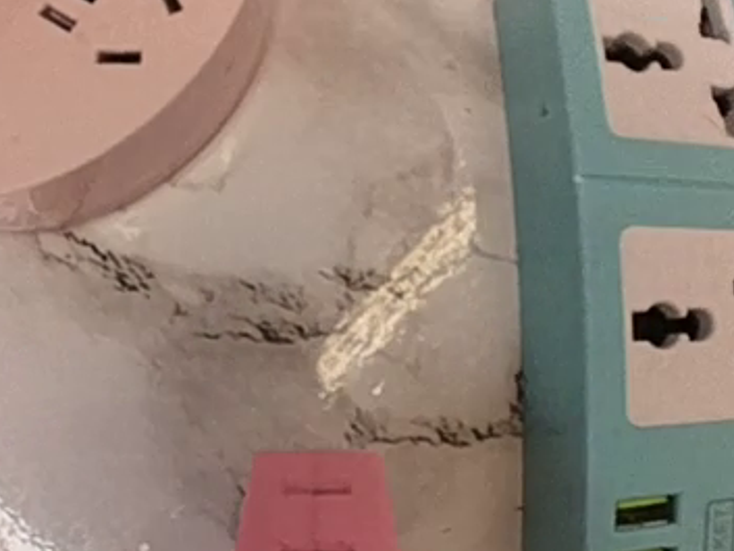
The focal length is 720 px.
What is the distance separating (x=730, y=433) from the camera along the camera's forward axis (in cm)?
11.6

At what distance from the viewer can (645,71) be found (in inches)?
4.80

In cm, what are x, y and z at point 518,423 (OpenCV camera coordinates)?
(3.1, 2.9, 14.2)

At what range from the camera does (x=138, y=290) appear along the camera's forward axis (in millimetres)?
135

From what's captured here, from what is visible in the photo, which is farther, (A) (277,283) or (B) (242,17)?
(A) (277,283)

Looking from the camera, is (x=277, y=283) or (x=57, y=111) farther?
(x=277, y=283)

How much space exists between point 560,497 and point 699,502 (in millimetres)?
26

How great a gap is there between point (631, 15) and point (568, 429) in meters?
0.076

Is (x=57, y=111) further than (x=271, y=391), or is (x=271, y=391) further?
(x=271, y=391)

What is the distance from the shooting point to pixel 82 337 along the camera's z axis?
13.3cm

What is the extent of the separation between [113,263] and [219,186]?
2.6 cm

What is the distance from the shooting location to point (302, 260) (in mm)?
140

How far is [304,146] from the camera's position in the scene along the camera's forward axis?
0.143 meters

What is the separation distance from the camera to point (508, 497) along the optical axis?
14.0 cm

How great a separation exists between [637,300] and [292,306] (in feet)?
0.212

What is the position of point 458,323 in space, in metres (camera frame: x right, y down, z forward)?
(0.018, 0.009, 0.143)

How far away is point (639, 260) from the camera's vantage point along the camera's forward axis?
0.384 ft

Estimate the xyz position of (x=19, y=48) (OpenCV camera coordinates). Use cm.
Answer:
(-5.8, -4.0, 10.9)

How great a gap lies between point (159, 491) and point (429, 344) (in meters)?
0.061

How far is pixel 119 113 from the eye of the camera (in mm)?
109
